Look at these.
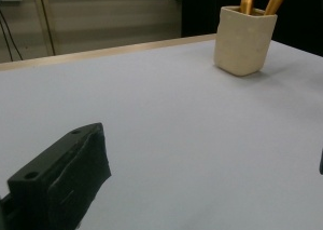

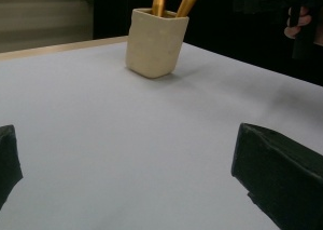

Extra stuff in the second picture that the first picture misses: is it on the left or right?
Right.
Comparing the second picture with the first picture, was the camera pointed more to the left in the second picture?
No.
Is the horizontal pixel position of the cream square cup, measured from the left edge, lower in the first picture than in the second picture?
No.
